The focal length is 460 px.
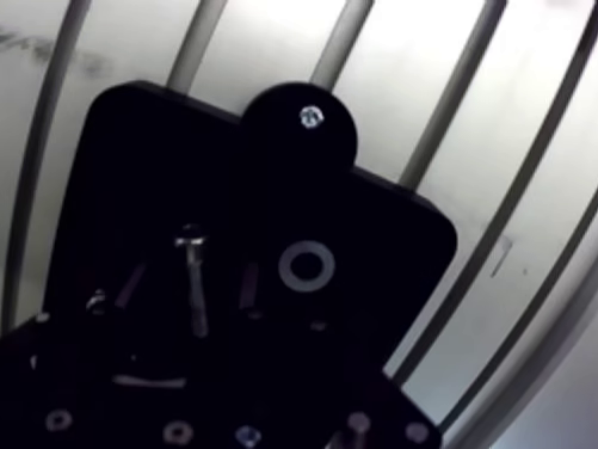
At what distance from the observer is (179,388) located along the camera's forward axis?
0.316 ft

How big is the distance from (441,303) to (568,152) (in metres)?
0.096

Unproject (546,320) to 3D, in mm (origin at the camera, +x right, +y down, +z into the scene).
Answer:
(137, 52, 222)

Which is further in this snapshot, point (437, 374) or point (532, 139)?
point (437, 374)

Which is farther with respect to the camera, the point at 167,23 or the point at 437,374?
the point at 437,374

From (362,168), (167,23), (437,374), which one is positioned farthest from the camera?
(437,374)

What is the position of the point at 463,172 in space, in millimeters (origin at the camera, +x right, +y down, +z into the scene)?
(70, -22, 185)

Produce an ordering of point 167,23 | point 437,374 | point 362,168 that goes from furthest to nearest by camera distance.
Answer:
point 437,374 > point 362,168 > point 167,23

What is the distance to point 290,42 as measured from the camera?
160 millimetres

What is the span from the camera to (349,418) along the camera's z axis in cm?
9.5

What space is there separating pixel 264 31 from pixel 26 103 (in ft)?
0.330

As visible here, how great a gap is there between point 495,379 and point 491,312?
51 mm

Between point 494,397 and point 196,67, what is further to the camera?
point 494,397

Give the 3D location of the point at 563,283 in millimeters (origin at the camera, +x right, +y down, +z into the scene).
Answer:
(142, 31, 214)

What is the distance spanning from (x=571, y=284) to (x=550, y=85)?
109 millimetres

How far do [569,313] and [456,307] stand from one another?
0.074 meters

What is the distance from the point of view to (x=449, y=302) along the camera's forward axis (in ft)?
0.694

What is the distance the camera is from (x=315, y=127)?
0.163 m

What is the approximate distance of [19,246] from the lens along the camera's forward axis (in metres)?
0.187

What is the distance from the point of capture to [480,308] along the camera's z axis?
0.213m

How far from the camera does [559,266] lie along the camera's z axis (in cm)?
21.1

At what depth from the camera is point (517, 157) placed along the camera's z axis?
18.4 centimetres

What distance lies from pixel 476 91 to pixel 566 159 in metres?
0.059
